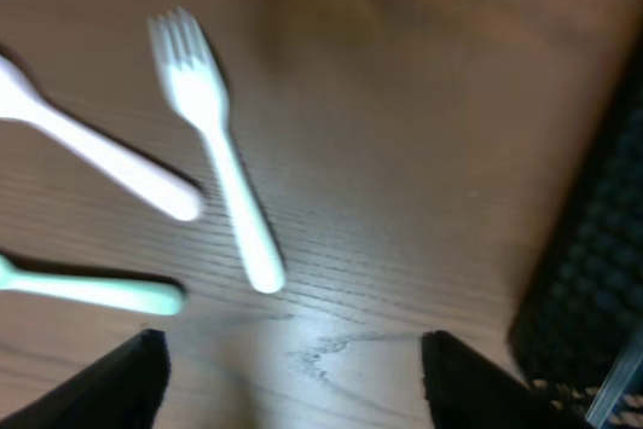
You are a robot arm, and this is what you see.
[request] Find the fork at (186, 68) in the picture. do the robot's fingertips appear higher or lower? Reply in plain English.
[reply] In the picture, the robot's fingertips appear lower than the fork at (186, 68).
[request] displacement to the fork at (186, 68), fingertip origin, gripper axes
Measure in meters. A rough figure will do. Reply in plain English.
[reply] Expressed in the hand's own frame, the displacement to the fork at (186, 68) is 0.05 metres left, 0.05 metres up and 0.14 metres forward.
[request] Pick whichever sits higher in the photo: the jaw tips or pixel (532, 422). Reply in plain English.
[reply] In the photo, the jaw tips appear higher than pixel (532, 422).
